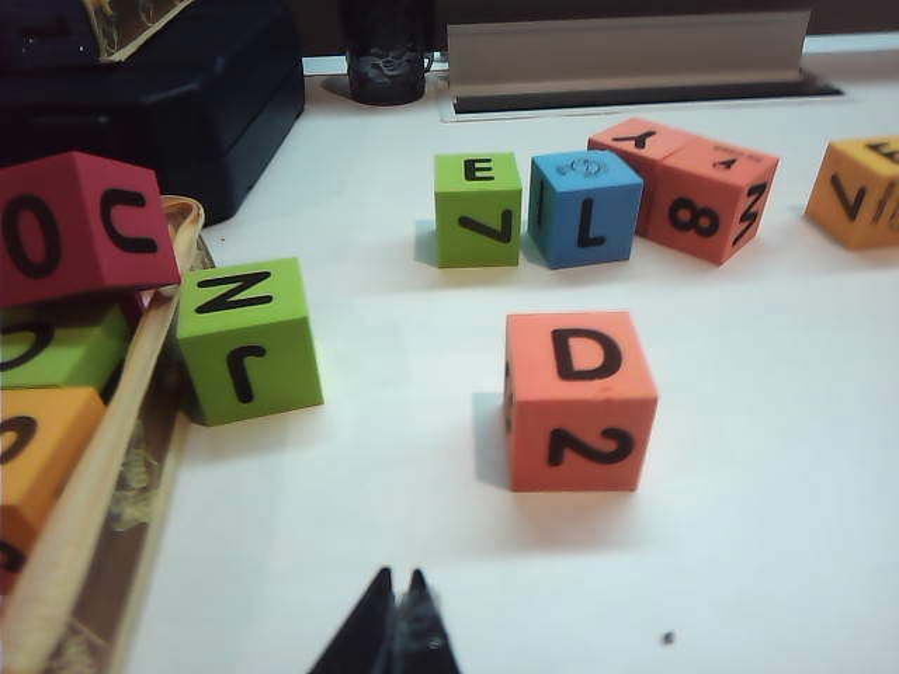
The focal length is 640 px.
Operator: Relative to the red-orange block at <579, 407>, tell me if the yellow-orange block at <853, 202> is right or left in the image. Return JSON.
Robot: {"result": "right"}
Operator: in this photo, which way does the yellow-orange block at <853, 202> have to slide to end up at the blue block at <585, 190>: right or left? Return JSON.
Robot: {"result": "left"}
Operator: The red-orange block at <579, 407> is fixed. To meet it, should the blue block at <585, 190> go farther from the camera or closer to the camera? Reply with one of those two words. Return JSON.
Robot: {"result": "closer"}
Operator: I'm curious, is the green block at <475, 186> narrower than 4 in? Return JSON.
Robot: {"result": true}
Operator: The yellow-orange block at <853, 202> is where the red-orange block at <579, 407> needs to go. Does it have to move closer to the camera or farther from the camera? Return JSON.
Robot: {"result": "farther"}
Operator: Please state how far the yellow-orange block at <853, 202> has to travel left/right, up/down and forward/back, in directions relative to the camera, to get to the green block at <475, 186>. Measure in inches. Positive means right and down and forward. Return JSON.
Robot: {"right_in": -8.9, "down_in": -0.2, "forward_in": -1.0}
